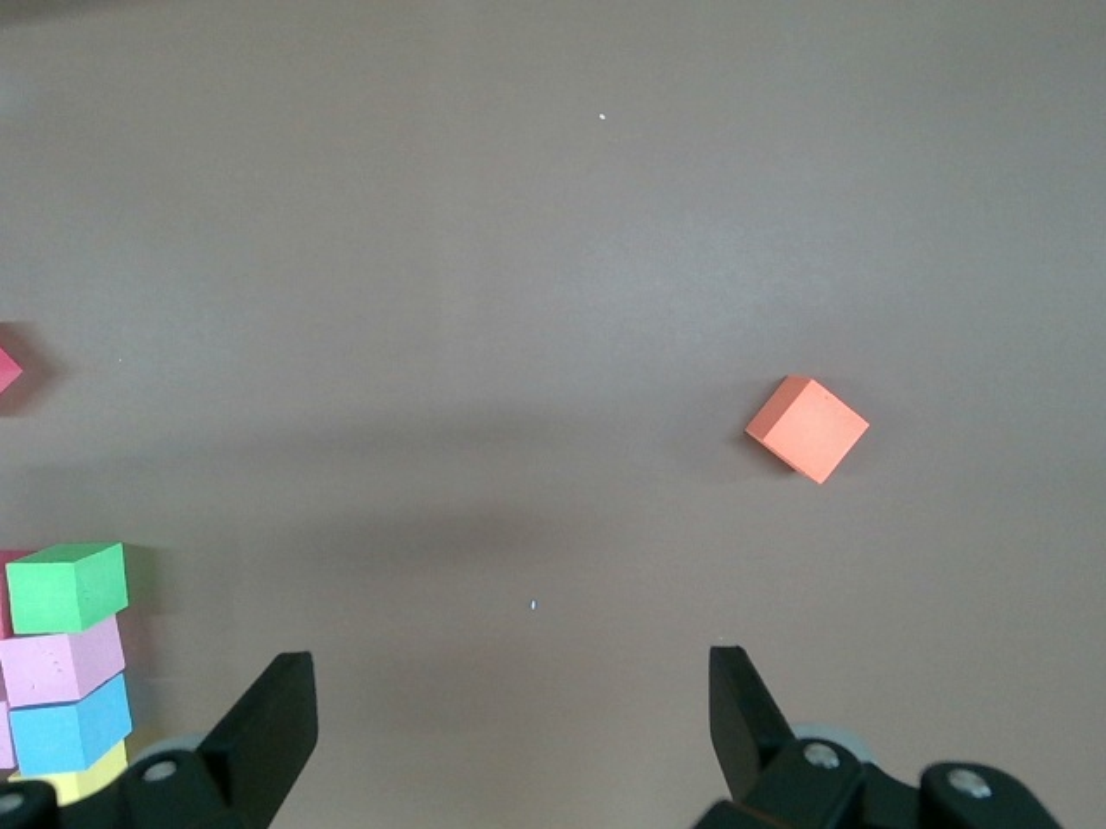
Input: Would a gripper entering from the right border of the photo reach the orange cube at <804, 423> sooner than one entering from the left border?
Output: yes
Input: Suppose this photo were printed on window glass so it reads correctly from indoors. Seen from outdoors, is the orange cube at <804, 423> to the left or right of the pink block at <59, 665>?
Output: left
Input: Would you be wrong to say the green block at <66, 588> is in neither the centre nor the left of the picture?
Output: yes
